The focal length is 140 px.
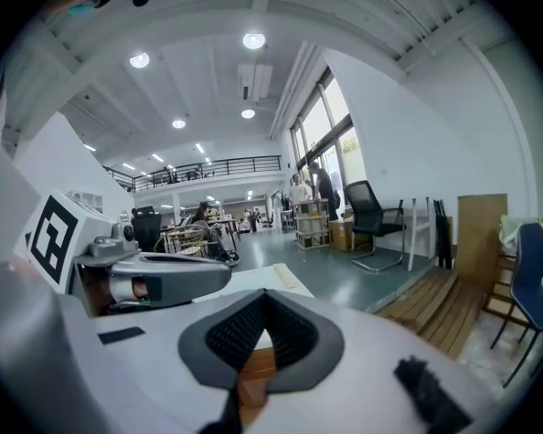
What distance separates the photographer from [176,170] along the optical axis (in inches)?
217.41

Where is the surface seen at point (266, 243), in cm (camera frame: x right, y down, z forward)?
(-12.3, 65.7, 335.7)

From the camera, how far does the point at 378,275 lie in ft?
3.621

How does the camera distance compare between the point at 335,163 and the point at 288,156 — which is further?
the point at 288,156

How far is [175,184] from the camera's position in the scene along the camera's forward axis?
5.062m

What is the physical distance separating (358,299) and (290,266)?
100.2 centimetres

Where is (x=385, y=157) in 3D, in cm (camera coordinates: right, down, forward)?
(177.1, -93.9, 170.9)

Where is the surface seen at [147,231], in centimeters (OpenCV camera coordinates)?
(-187.8, 20.8, 165.8)

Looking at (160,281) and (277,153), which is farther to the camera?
(277,153)

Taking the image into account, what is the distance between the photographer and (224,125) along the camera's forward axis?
5298 millimetres

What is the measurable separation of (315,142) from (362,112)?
2.078 meters

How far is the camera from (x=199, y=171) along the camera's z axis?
563.8cm

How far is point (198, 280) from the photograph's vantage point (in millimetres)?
99

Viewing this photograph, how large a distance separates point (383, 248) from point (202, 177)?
6527 millimetres

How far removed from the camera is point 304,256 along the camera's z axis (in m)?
2.087

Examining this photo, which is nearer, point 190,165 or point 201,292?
point 201,292

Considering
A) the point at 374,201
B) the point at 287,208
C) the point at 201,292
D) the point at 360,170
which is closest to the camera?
the point at 201,292

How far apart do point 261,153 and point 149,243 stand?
18.990 ft

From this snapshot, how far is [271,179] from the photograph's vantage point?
6118 mm

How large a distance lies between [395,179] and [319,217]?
1.395 meters

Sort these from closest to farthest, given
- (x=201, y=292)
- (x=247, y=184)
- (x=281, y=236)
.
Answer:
(x=201, y=292)
(x=281, y=236)
(x=247, y=184)

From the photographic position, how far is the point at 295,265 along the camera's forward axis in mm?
1787

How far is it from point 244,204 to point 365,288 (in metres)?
6.442
